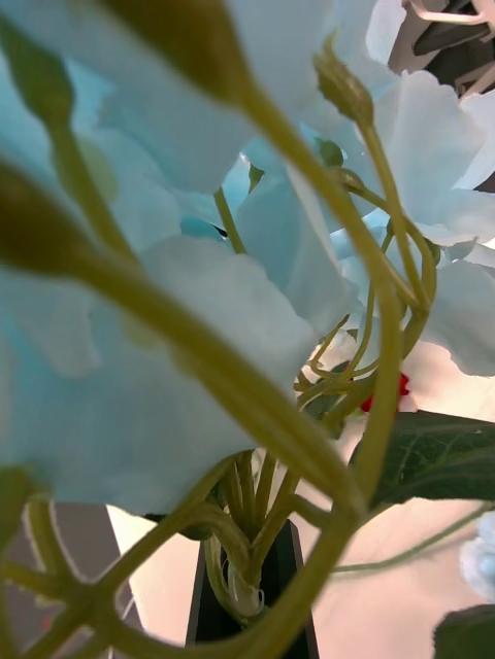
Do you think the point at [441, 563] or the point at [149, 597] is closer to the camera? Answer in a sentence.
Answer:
The point at [441, 563] is nearer the lens.
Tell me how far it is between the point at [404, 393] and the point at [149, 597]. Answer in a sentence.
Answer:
I'd say 17.0 inches.
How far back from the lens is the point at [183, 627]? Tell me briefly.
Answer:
18.9 inches, roughly.
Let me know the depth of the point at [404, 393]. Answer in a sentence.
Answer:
The depth is 19.3 inches.
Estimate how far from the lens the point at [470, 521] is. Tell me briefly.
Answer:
Roughly 14.4 inches from the viewpoint.
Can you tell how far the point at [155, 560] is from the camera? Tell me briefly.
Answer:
Estimated at 22.6 inches.
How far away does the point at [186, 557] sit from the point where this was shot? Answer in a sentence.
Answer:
It's roughly 21.4 inches from the lens.
